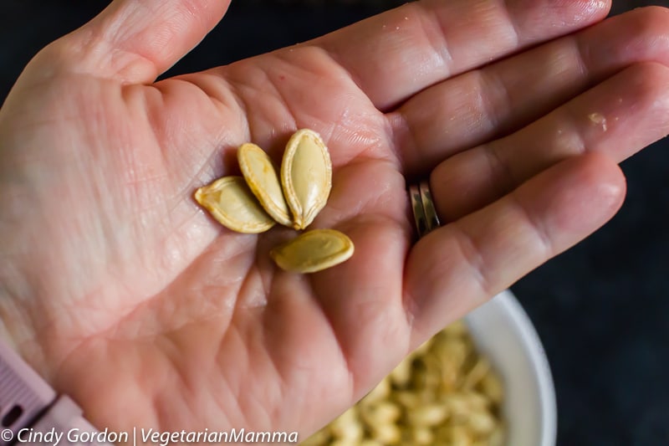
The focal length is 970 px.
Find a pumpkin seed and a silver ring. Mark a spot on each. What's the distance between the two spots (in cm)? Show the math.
Pumpkin seed: pixel (306, 176), depth ≈ 19.2 cm
Silver ring: pixel (423, 208), depth ≈ 19.3 cm
Offset in the image plane ≈ 2.4 cm
Depth offset = 19.3 - 19.2 = 0.1 cm
Distance = √(offset in the image plane² + depth offset²) = √(2.4² + 0.1²) = 2.4 cm
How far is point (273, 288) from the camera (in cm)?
18.6
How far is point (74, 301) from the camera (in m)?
0.179
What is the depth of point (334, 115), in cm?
20.2
